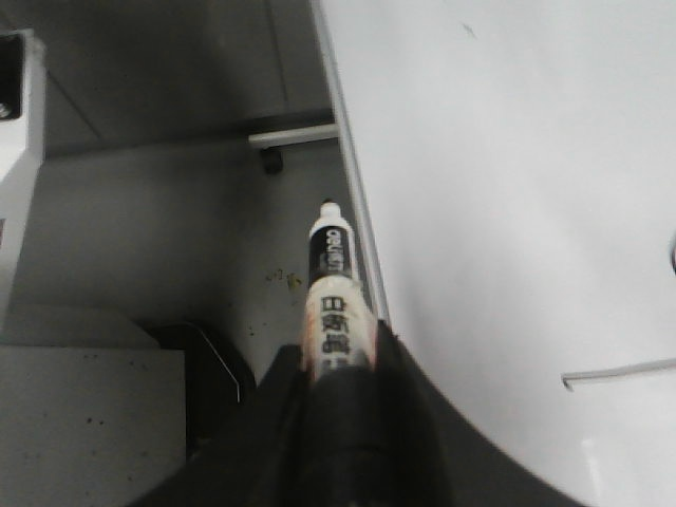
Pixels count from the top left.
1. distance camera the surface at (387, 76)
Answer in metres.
Estimated at 0.431 m.
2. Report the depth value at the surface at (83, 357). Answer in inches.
Roughly 24.6 in.
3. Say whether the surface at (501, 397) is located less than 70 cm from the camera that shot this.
Yes
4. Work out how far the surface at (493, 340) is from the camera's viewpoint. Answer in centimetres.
Somewhere near 31.8 cm.
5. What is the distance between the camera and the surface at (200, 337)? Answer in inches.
Around 37.1 in.
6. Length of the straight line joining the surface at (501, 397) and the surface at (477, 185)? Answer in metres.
The distance is about 0.132 m.
